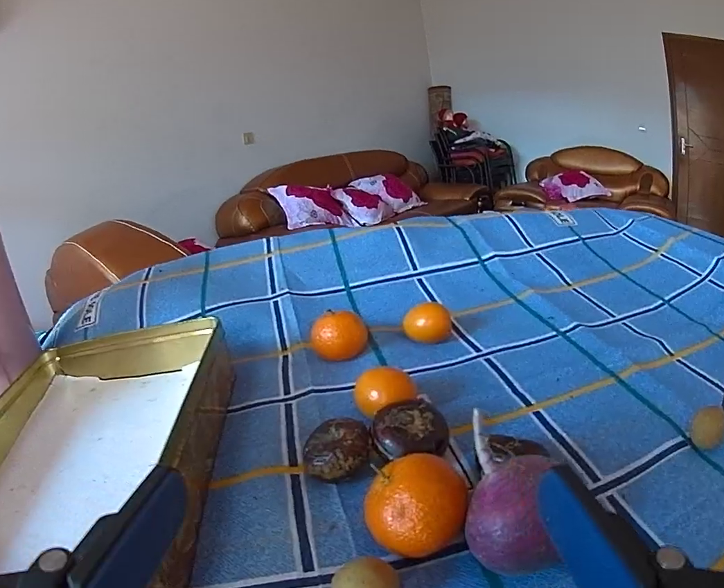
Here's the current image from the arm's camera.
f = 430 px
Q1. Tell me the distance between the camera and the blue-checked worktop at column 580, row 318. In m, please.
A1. 0.36 m

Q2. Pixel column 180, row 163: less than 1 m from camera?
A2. nope

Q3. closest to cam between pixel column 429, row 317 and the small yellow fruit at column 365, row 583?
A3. the small yellow fruit at column 365, row 583

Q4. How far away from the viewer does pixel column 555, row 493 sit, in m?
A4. 0.09 m

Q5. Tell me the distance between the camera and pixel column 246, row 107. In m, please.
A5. 2.79 m

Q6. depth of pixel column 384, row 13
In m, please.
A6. 3.66 m

